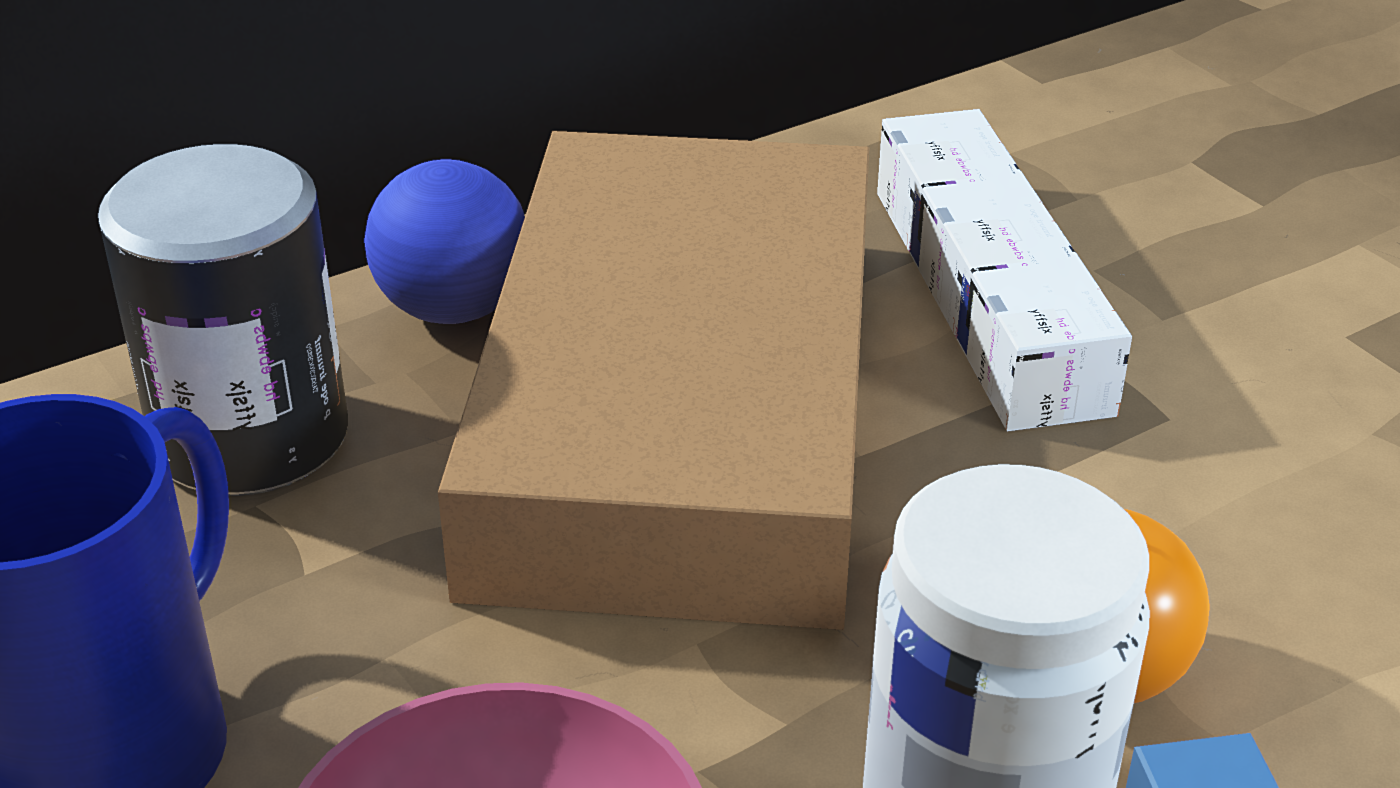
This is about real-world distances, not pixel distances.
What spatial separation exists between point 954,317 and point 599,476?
21.0 cm

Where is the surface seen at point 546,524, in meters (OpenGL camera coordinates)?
(-0.051, -0.043, -0.621)

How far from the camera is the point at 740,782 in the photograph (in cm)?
58.5

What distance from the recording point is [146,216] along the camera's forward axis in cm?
64.0

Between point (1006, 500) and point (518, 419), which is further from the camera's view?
point (518, 419)

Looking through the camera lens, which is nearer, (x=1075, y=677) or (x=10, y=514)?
(x=1075, y=677)

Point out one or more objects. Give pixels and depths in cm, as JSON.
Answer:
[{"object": "mug", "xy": [106, 598], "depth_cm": 51.6}, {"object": "box", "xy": [669, 387], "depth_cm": 66.1}]

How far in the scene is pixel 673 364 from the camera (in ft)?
2.205

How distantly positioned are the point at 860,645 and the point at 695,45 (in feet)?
2.284

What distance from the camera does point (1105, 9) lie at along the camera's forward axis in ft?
4.776

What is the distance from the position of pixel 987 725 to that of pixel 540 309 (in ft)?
0.984

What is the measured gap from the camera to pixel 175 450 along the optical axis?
2.237 ft

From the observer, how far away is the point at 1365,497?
0.694m

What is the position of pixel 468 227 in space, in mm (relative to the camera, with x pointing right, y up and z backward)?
(-91, 65, -738)

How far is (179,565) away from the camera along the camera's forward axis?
543 mm

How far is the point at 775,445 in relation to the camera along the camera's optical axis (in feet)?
2.086

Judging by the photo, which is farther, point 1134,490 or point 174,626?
point 1134,490

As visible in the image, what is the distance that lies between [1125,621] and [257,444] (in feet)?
1.144
